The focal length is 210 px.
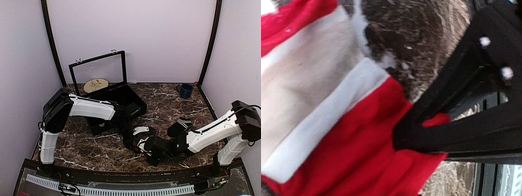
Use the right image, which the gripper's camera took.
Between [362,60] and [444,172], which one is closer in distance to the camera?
[362,60]

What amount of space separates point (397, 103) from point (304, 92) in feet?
0.168

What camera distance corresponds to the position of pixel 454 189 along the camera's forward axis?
152 millimetres

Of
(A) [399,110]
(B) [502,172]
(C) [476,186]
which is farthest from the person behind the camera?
(B) [502,172]

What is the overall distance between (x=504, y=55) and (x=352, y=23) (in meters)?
0.080

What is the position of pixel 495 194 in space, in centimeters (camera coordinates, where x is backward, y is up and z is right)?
(-19.3, -10.3, 11.8)

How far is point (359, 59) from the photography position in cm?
10.9

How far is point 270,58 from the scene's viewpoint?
0.265ft

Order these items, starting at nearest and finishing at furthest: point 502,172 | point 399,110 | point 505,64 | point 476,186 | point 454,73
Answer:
point 505,64, point 454,73, point 399,110, point 476,186, point 502,172

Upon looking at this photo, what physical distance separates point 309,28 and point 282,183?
2.97 inches

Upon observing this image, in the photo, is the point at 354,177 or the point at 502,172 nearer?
the point at 354,177

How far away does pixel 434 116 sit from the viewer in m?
0.099

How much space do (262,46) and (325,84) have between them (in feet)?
0.115

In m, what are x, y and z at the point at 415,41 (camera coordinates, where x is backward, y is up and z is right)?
(-0.136, 0.038, 0.017)

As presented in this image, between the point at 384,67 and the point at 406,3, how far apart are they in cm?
5.2

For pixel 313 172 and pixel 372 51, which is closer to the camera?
pixel 313 172

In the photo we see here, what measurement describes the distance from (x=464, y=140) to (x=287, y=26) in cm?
9.3

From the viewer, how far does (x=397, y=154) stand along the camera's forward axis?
0.341ft

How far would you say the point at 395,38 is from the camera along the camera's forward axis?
0.415ft

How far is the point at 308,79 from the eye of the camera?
0.295 feet

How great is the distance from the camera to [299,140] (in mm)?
84

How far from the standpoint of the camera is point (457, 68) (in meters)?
0.091

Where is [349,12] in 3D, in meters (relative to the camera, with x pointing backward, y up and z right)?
(-0.110, 0.049, -0.023)
